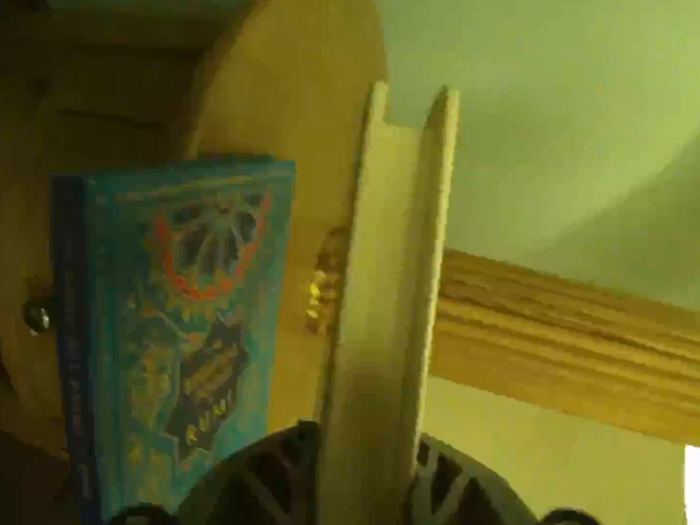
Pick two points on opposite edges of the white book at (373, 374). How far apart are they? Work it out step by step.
Actual size ~ 2.2 cm
Edges: (325, 368), (426, 381)
Size in the image = sqrt((426 - 325)**2 + (381 - 368)**2) = 102 px
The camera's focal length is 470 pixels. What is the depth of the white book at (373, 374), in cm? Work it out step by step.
Distance = focal length * actual size / size in the image = 470 * 2.2 / 102 = 10.1 cm
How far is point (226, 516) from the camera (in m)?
0.088
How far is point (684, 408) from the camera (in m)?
0.358
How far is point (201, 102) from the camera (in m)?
0.202
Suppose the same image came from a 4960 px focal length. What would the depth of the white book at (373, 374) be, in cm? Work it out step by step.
Distance = focal length * actual size / size in the image = 4960 * 2.2 / 102 = 107.0 cm
